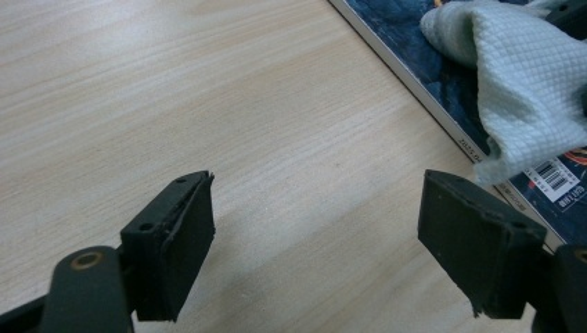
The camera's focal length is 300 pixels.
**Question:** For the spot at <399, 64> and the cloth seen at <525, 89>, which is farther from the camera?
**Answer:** The spot at <399, 64>

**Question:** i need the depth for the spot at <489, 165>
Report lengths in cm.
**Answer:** 12.4 cm

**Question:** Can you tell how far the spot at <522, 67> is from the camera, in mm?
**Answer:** 116 mm

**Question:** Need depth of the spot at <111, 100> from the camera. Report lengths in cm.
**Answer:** 13.4 cm

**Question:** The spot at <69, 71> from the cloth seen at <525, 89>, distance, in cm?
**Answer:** 19.5 cm

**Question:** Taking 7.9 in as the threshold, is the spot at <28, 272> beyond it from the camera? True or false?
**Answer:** False

